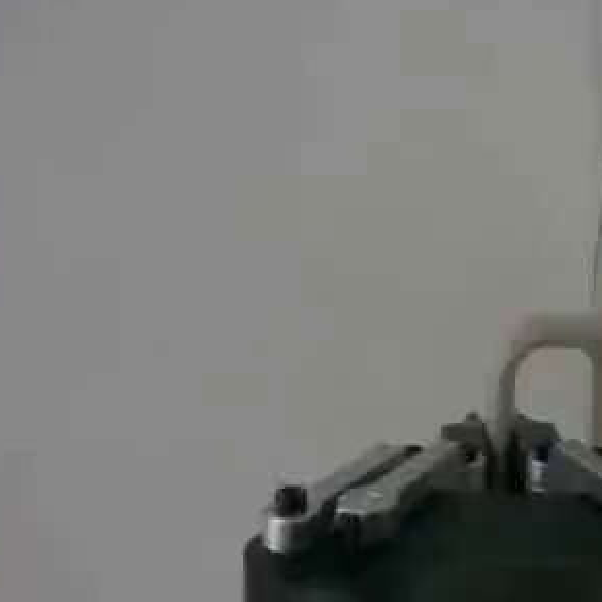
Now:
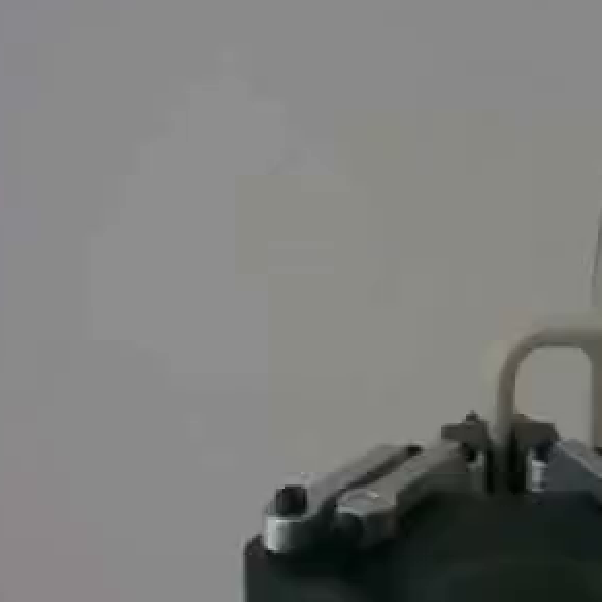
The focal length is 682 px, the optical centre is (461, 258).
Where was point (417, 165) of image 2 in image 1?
[76, 20]
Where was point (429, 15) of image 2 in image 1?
out of view
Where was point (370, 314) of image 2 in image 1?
[45, 183]
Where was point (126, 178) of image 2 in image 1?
out of view
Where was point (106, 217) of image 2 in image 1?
out of view
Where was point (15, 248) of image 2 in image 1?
out of view
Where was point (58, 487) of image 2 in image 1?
out of view
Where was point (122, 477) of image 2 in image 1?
out of view
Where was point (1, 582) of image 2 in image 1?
out of view
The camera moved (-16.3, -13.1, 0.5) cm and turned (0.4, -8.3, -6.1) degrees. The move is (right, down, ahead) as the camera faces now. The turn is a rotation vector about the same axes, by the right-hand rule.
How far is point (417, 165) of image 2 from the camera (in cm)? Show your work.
Match in image 1: (76, 20)
Lens distortion: small
With the camera's turn undone = (76, 20) rotated by (-0.4, 8.3, 6.1) degrees = (222, 8)
Disparity in x = 222 - 417 = -195 px
Pixels from centre = 222 - 461 = -239 px
Depth = (focal length * move right - pixels from centre * move ahead) / disparity = (682 * (-16.3) - (-239) * 0.5) / (-195) = (-11116.6 - (-119.5)) / (-195) = -10997.1 / (-195) = 56.4 cm
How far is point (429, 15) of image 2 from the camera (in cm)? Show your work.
Match in image 1: out of view, so can't triangulate
Depth: about 54.6 cm
